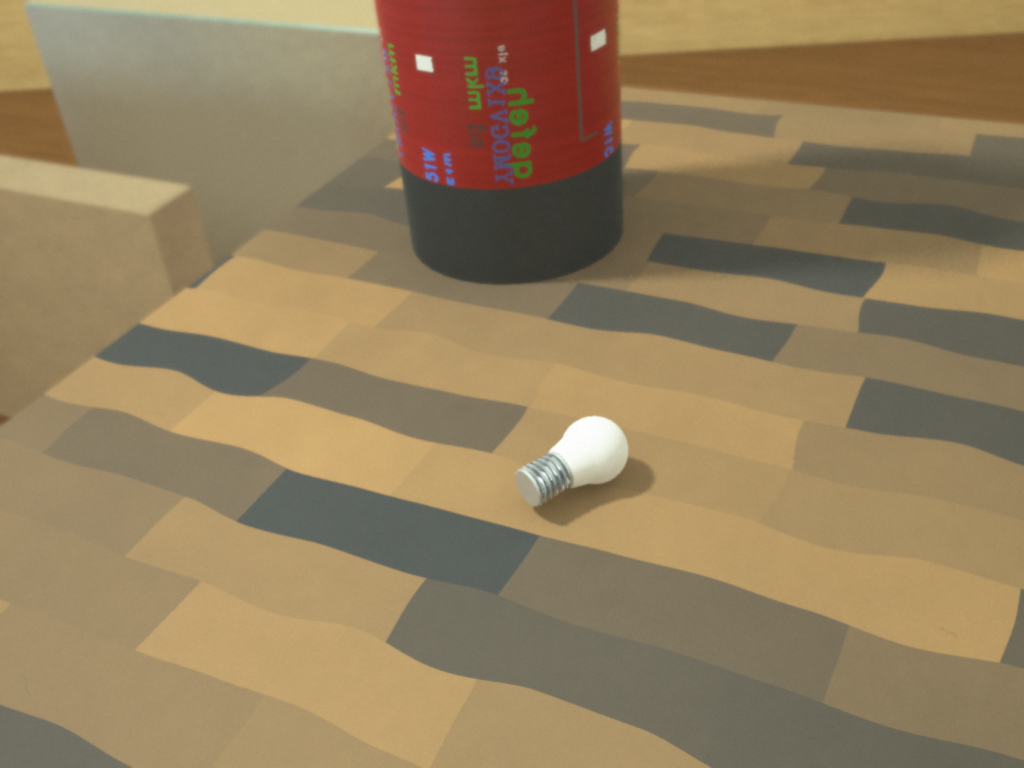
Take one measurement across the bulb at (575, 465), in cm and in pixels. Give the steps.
Physical span: about 3.3 cm
Edge pixels: (530, 503), (620, 429)
Apparent span = sqrt((620 - 530)^2 + (503 - 429)^2) = 117 px
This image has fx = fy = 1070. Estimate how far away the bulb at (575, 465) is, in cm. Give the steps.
Distance from the camera = focal length * physical span / apparent span = 1070 * 3.3 / 117 = 30.2 cm
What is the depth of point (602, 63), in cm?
37.9
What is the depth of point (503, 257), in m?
0.40
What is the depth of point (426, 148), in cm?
38.9
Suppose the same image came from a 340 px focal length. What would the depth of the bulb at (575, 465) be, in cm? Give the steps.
Distance from the camera = focal length * physical span / apparent span = 340 * 3.3 / 117 = 9.6 cm
